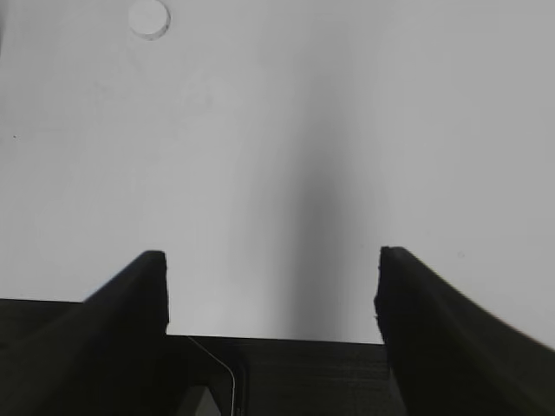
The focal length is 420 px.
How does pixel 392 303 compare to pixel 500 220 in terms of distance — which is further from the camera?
pixel 500 220

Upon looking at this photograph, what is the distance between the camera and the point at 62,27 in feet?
1.409

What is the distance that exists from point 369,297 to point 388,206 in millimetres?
88

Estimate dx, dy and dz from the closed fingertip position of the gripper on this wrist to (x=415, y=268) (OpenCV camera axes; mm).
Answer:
(34, -7, -18)

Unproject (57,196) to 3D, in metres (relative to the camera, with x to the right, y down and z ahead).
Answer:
(-0.209, 0.004, 0.404)

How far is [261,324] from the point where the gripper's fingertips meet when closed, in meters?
0.287

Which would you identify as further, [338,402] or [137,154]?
[338,402]

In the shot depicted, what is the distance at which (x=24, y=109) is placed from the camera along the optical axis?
1.363 ft

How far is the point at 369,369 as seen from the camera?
1.119 meters

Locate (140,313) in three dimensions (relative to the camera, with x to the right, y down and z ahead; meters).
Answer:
(-0.032, 0.028, 0.098)

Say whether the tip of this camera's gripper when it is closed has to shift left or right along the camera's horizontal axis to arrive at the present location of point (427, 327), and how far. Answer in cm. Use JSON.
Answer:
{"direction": "right", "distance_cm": 3.2}

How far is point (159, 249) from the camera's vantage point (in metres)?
0.399

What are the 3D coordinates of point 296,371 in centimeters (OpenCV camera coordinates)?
(4.3, 46.7, 111.3)

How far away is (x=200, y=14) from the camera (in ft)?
1.430

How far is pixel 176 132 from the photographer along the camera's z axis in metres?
0.416

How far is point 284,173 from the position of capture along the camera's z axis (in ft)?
1.355

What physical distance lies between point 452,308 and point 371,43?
39.6cm

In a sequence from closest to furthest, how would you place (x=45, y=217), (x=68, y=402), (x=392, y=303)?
(x=68, y=402) → (x=392, y=303) → (x=45, y=217)

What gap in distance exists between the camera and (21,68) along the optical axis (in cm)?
42.2

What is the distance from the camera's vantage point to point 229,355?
3.597ft

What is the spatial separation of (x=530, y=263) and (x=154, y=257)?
1.325 feet

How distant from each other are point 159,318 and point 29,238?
0.349 meters

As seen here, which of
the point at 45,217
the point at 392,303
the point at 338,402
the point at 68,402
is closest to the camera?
the point at 68,402

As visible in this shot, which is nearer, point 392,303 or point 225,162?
point 392,303

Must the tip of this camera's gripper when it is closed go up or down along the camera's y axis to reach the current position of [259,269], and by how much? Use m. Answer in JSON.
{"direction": "down", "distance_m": 0.048}

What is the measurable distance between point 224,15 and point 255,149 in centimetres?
14.4

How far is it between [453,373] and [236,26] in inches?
16.43
